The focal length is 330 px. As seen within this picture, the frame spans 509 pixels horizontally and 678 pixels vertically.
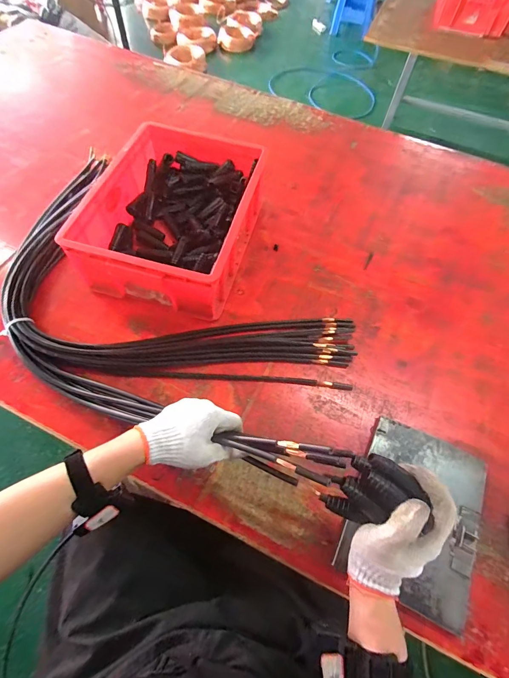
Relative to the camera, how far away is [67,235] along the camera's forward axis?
1.945ft

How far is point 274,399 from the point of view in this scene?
2.016 ft

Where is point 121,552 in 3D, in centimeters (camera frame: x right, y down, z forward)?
(-22.5, 36.1, 56.2)

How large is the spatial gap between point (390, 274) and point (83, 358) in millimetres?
679

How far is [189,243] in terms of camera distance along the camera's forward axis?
2.325ft

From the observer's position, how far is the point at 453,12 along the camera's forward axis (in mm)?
1381

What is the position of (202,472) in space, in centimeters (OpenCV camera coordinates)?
(-8.7, 22.3, 55.4)

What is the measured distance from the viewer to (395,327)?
0.713 m

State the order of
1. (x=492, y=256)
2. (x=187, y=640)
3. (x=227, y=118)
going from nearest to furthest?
1. (x=187, y=640)
2. (x=492, y=256)
3. (x=227, y=118)

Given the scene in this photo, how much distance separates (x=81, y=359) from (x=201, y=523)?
0.382 m

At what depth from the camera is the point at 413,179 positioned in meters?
0.907

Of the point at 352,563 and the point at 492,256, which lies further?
the point at 492,256

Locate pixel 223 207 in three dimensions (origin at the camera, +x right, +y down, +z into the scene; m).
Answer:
(-0.069, -0.295, 0.744)

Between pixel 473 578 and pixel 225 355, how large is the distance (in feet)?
1.767

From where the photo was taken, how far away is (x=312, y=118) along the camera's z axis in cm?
106.0

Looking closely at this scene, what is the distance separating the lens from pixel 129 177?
725 millimetres

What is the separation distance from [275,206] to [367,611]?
808 millimetres

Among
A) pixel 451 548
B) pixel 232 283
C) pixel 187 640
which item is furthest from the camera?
pixel 232 283

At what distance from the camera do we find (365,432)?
604 millimetres

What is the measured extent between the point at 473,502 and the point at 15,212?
3.700 feet

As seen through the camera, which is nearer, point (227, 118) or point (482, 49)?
point (227, 118)

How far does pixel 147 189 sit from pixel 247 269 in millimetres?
315
